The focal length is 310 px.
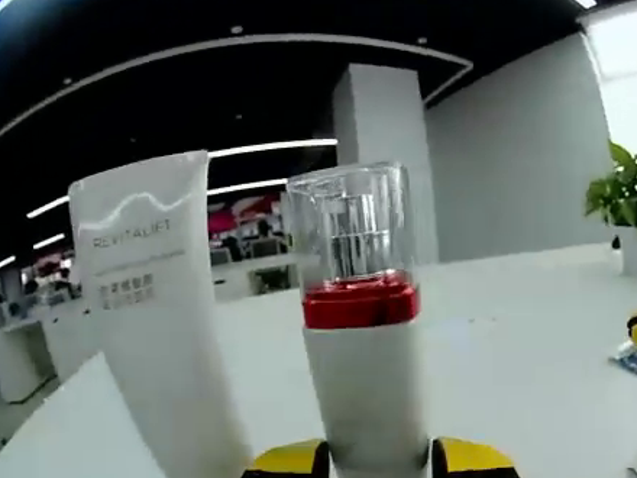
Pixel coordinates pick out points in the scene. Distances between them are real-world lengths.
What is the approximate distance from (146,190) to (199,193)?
2.1 centimetres

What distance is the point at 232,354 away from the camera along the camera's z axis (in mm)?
423

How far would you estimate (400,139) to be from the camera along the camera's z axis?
9.136ft

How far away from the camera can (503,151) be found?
2651 millimetres

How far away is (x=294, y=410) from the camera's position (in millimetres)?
244

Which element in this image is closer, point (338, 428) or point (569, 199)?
point (338, 428)

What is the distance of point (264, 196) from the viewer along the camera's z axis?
16.656 ft

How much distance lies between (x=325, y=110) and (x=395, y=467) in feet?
14.05

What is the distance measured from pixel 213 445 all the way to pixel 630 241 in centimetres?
93.2

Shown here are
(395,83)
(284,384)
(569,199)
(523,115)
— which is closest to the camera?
(284,384)

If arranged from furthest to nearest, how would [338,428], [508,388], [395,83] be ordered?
1. [395,83]
2. [508,388]
3. [338,428]

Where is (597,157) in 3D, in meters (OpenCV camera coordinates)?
(2.075, -0.800, 1.606)

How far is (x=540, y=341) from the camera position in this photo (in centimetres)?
27.7

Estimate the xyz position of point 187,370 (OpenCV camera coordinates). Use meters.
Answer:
(-0.050, 0.045, 0.098)

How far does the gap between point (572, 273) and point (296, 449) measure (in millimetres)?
844

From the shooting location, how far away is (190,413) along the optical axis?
0.10 m

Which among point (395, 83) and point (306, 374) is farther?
point (395, 83)

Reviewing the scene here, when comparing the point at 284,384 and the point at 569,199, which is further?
the point at 569,199

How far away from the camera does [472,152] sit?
3115 mm

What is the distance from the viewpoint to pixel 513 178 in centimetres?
256.9

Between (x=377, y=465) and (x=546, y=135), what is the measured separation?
2.99m

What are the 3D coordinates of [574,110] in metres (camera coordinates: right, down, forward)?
(1.993, -1.232, 1.743)

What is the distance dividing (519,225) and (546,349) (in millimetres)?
2865
